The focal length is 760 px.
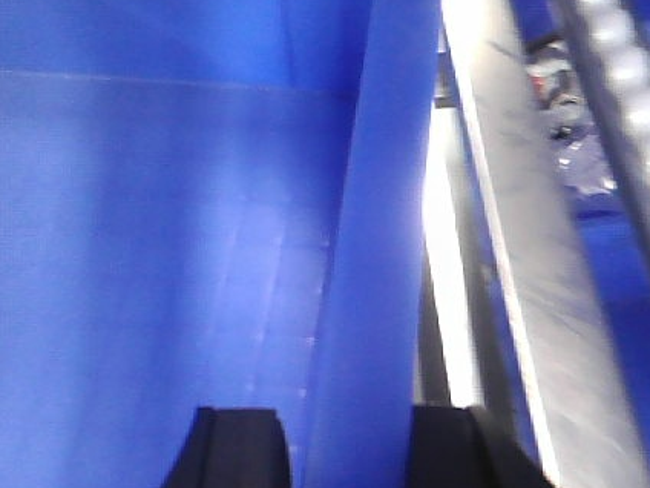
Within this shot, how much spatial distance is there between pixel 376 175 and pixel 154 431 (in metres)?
0.175

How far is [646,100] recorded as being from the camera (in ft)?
1.412

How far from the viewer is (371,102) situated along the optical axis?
0.494 ft

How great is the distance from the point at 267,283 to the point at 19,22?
16.3 centimetres

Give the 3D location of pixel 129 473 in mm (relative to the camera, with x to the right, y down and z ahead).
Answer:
(-68, 80, 268)

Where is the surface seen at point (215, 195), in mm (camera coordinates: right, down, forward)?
(-47, -21, 326)

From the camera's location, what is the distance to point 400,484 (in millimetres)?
102

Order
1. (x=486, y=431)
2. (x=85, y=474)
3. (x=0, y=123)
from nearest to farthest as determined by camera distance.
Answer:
(x=486, y=431) < (x=85, y=474) < (x=0, y=123)

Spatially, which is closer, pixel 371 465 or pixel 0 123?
pixel 371 465

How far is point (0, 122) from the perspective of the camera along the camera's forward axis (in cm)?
34.4

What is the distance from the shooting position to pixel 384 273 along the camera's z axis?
0.411 ft

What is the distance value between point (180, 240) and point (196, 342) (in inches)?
1.89

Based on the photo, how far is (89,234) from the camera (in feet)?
1.044

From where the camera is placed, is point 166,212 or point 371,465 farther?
point 166,212

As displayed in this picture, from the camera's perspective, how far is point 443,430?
0.347ft

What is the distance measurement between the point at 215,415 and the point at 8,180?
25.6cm

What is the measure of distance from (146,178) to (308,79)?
84 millimetres

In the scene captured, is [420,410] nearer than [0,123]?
Yes

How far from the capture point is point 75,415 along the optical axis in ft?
0.882

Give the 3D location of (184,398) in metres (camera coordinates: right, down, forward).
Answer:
(-0.053, 0.058, 0.287)

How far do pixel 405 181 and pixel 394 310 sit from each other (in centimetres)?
3.2

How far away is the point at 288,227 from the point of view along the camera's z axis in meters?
0.327

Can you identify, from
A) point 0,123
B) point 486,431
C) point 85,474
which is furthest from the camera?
point 0,123
